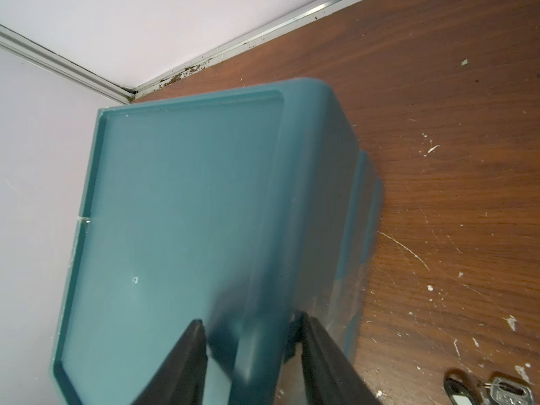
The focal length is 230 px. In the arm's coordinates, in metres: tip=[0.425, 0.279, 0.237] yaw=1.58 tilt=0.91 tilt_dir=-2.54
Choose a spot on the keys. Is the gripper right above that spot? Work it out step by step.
Keys: at (491, 389)
Where the gripper would land: (252, 334)
Offset right in the picture ≈ 0.099 m
Offset up in the picture ≈ -0.070 m
Picture right, in the arm's axes = (cos(yaw), sin(yaw)) = (cos(1.58), sin(1.58)) = (-0.009, 1.000)
Picture up, in the arm's axes = (-sin(yaw), cos(yaw)) = (-1.000, -0.009)
Move = offset right · picture right + offset up · picture up = 0.099 · (-0.009, 1.000) + (-0.070) · (-1.000, -0.009) = (0.069, 0.100) m
Goal = tip + move = (0.425, 0.279) + (0.069, 0.100) = (0.494, 0.379) m
Length of the move = √(0.069² + 0.100²) = 0.121 m
Lined up (within 0.02 m)? 0.121 ≥ 0.02, so no
